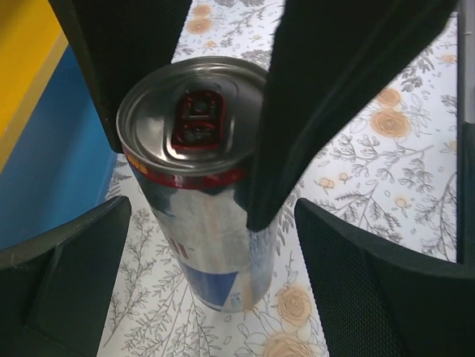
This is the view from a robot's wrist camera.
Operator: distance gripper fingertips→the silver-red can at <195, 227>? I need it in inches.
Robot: 1.9 inches
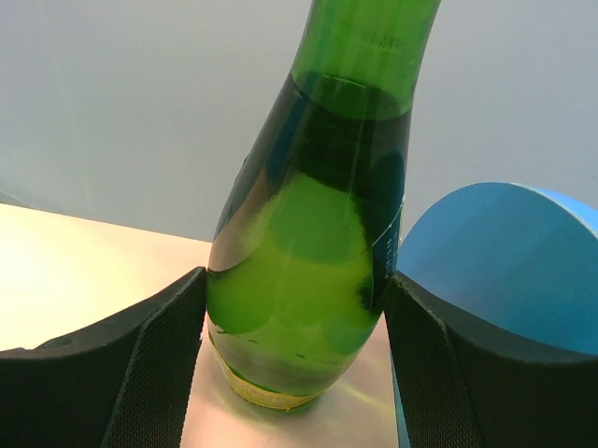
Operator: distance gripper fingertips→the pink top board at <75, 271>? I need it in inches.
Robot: 5.3 inches
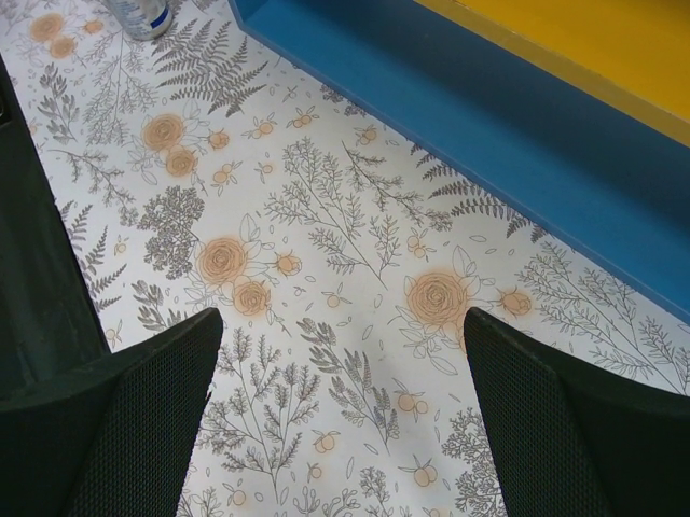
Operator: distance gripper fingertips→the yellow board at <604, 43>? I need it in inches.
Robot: 7.2 inches
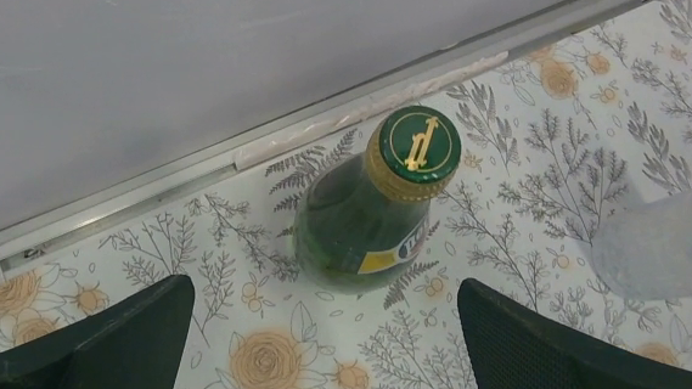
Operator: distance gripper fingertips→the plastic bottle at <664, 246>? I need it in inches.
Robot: 9.2 inches
